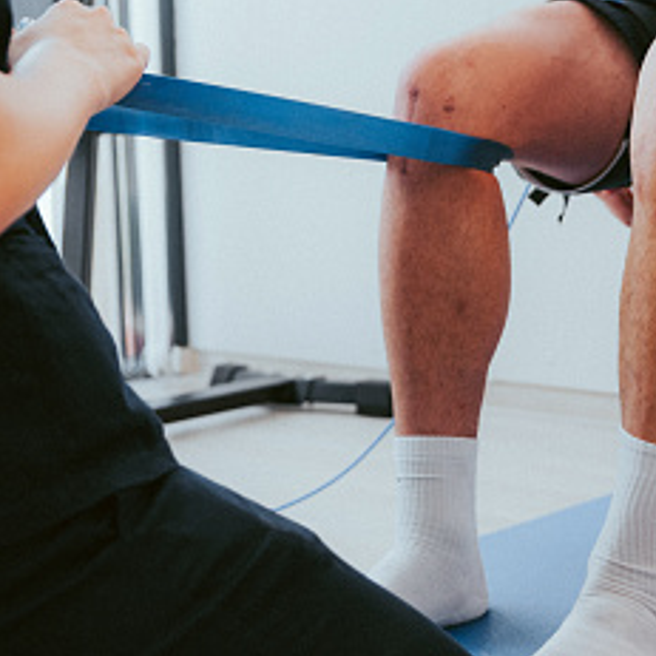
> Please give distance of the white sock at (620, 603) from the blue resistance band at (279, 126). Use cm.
42
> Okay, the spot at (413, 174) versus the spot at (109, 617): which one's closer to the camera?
spot at (109, 617)
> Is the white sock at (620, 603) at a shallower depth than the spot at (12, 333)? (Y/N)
N.
